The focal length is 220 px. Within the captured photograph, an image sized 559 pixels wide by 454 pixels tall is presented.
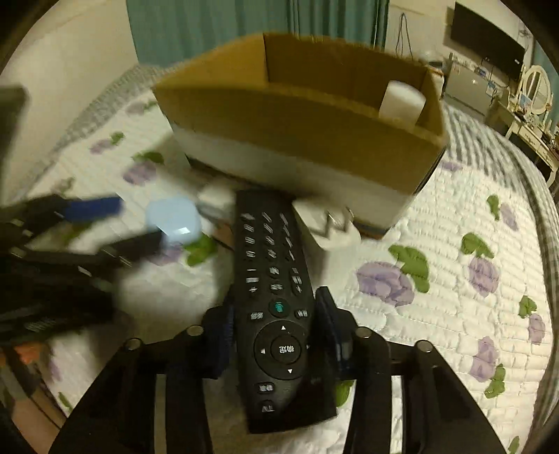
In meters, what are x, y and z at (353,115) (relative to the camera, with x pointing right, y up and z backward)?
(0.035, 0.056, -0.087)

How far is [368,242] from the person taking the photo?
0.165 meters

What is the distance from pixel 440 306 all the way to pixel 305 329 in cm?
11.5

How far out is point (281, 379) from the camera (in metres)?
0.078

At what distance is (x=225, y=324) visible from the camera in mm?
85

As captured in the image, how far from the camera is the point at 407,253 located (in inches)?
6.14

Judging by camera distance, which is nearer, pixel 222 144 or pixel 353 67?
pixel 222 144

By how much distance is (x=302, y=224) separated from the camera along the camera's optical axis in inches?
5.19

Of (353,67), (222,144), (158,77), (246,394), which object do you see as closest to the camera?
(246,394)

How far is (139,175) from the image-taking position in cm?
19.8

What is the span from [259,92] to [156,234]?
108 mm

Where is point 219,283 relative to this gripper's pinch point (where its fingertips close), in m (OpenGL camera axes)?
(-0.043, 0.002, -0.014)

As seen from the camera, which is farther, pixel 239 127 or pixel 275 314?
pixel 239 127

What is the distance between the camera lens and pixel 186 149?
181 mm

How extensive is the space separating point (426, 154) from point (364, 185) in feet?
0.145

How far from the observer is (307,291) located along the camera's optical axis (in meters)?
0.108

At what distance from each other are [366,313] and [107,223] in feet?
0.731

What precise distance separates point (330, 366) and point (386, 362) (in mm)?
29

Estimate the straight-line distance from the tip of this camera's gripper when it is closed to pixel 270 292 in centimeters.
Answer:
2.8

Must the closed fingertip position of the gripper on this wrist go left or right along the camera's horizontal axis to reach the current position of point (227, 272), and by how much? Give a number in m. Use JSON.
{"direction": "left", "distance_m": 0.038}

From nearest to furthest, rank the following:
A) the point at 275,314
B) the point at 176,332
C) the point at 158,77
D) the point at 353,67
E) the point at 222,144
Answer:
the point at 275,314 → the point at 176,332 → the point at 222,144 → the point at 353,67 → the point at 158,77

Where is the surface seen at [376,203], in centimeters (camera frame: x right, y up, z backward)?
(6.2, 2.0, -12.7)

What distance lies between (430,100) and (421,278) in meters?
0.146

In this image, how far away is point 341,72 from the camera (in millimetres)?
205

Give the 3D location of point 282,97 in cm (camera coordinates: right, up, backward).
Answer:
(0.2, 7.1, -9.5)

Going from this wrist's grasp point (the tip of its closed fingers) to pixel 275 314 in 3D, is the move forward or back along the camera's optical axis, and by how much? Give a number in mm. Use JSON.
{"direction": "back", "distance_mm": 33}

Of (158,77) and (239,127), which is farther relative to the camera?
(158,77)
